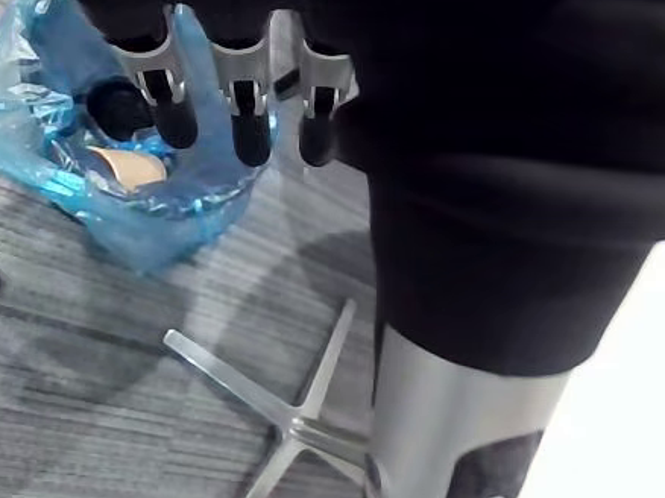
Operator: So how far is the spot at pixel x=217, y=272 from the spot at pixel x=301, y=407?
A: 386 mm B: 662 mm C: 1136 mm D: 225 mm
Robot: D
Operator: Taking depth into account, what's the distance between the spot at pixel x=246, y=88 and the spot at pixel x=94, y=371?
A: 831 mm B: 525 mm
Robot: B
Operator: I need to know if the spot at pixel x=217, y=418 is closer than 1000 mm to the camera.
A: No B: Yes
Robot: B
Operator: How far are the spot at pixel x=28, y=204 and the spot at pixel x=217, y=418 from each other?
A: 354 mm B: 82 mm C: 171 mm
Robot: A
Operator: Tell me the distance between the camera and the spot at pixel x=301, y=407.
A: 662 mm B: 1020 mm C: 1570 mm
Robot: A
